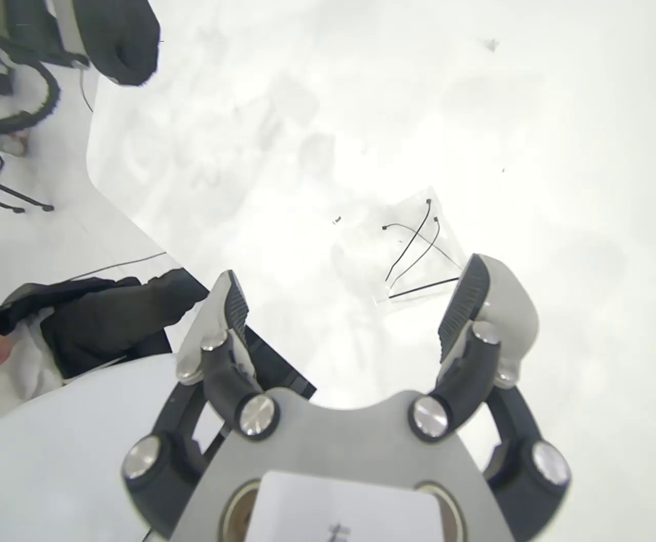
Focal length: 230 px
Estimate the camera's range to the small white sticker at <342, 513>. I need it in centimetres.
around 4.4 cm
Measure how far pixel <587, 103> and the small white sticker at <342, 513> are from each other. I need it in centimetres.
around 29.1 cm
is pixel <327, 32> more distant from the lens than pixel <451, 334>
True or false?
true
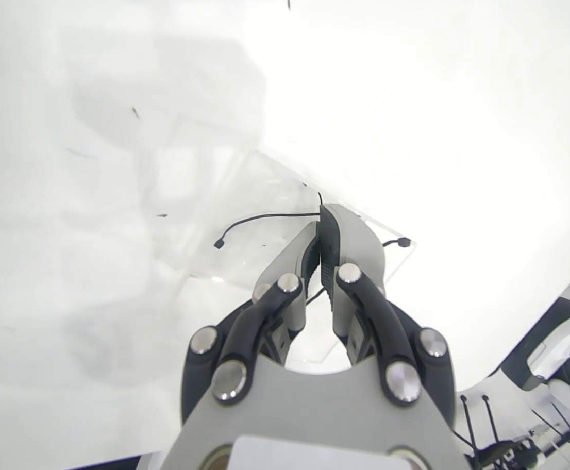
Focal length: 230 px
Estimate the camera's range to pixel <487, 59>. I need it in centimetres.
around 10.5 cm
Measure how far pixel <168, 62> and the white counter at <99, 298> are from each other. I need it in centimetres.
around 12.6 cm
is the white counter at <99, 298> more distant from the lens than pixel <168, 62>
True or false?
true
